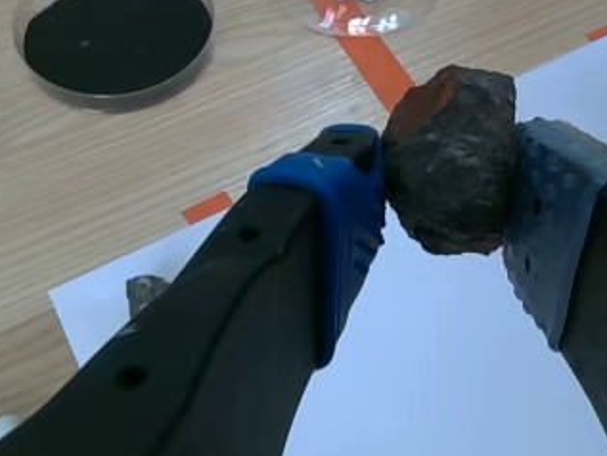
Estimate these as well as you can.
(1) The mineral: how wide, in millimeters?
Solution: 22 millimetres.
(2) Measure longest side of the mineral. Report lengths in millimeters.
Solution: 34 millimetres.
(3) what depth is the mineral at
Report lengths in millimeters.
Solution: 126 millimetres.
